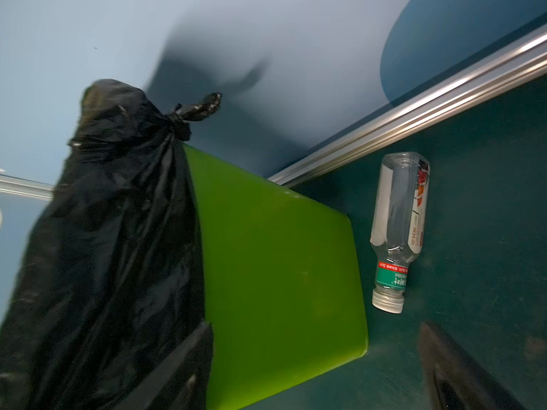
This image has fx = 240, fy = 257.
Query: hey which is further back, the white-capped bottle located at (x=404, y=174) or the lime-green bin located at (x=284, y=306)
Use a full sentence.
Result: Comparing the white-capped bottle located at (x=404, y=174) with the lime-green bin located at (x=284, y=306), the object at greater depth is the white-capped bottle.
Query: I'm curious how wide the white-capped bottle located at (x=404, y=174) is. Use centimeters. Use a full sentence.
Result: The width across the white-capped bottle located at (x=404, y=174) works out to 6.6cm.
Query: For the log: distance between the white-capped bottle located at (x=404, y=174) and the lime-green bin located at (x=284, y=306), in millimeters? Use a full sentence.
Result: distance from the white-capped bottle located at (x=404, y=174) to the lime-green bin located at (x=284, y=306) is roughly 222mm
